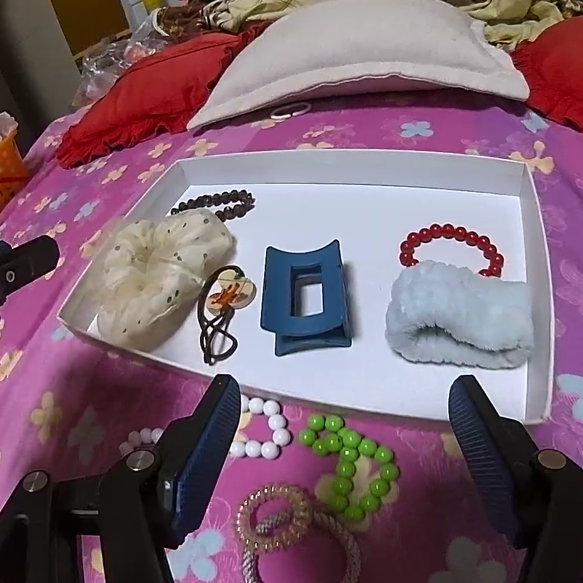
[request] If the pale blue fluffy scrunchie at pixel (452, 315) tows the cream scrunchie at pixel (158, 264) behind it, which way is the pair heading in the image, right or left?
[reply] right
[request] In a horizontally flipped copy of this photo, which side would the pale blue fluffy scrunchie at pixel (452, 315) be on compared with the cream scrunchie at pixel (158, 264), right or left?
[reply] left
